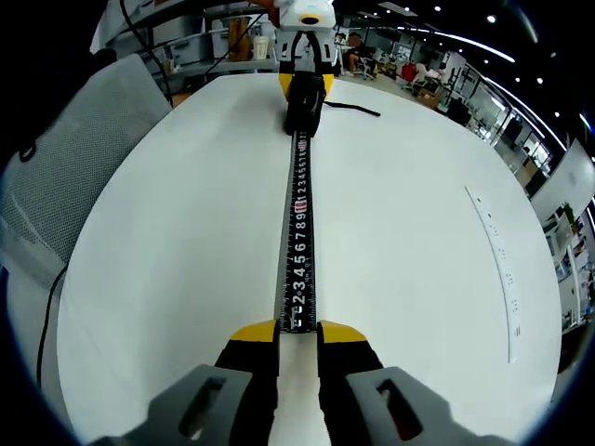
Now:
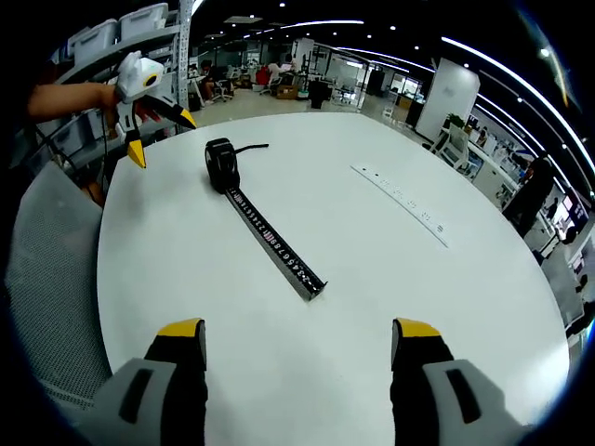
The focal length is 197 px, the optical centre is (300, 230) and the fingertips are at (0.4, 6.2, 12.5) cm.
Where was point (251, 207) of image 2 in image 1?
[307, 160]
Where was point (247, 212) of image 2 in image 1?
[301, 163]
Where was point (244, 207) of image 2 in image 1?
[300, 157]
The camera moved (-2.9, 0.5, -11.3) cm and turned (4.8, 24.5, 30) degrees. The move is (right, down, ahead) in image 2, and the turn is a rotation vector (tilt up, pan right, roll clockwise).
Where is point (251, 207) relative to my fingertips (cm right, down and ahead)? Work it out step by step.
Match in image 1: (307, 160)
Lens distortion: small
Corrected for the turn = (307, 160) rotated by (-4.8, -24.5, -30) degrees = (187, 200)
Disparity in x = 187 − 251 = -64 px
Pixels from centre = 187 − 300 = -113 px
Depth = (focal length × move right − pixels from centre × move ahead) ÷ disparity = (197 × (-2.9) − (-113) × (-11.3)) ÷ (-64) = (-571.3 − 1276.9) ÷ (-64) = -1848.2 ÷ (-64) = 28.9 cm
Right of the camera ≈ -7.4 cm
Down from the camera ≈ -3.4 cm
From the fingertips = (right, down, depth) − fingertips = (-7.4, -3.4, 28.9) − (0.4, 6.2, 12.5) = (-7.8, -9.6, 16.4) cm
Between the fingers? no
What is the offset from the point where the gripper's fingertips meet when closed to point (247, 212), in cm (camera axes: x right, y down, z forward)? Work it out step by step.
Match in image 1: (301, 163)
Lens distortion: small
Corrected for the turn = (301, 163) rotated by (-4.8, -24.5, -30) degrees = (182, 206)
Disparity in x = 182 − 247 = -65 px
Pixels from centre = 182 − 300 = -118 px
Depth = (focal length × move right − pixels from centre × move ahead) ÷ disparity = (197 × (-2.9) − (-118) × (-11.3)) ÷ (-65) = (-571.3 − 1333.4) ÷ (-65) = -1904.7 ÷ (-65) = 29.3 cm
Right of the camera ≈ -8.1 cm
Down from the camera ≈ -2.7 cm
From the fingertips = (right, down, depth) − fingertips = (-8.1, -2.7, 29.3) − (0.4, 6.2, 12.5) = (-8.5, -8.9, 16.8) cm
Between the fingers? no
